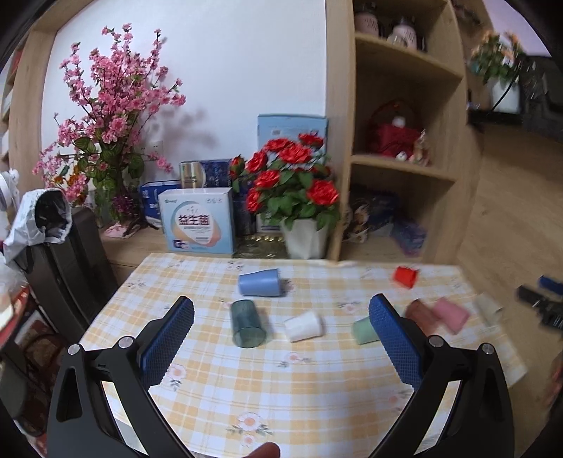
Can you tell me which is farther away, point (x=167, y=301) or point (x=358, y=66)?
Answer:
Point (x=358, y=66).
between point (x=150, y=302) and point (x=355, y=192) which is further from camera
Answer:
Point (x=355, y=192).
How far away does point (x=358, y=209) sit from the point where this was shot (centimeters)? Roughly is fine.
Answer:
Roughly 84 cm.
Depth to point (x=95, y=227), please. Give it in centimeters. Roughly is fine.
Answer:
Roughly 63 cm.
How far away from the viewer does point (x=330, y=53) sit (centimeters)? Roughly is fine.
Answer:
Roughly 61 cm.
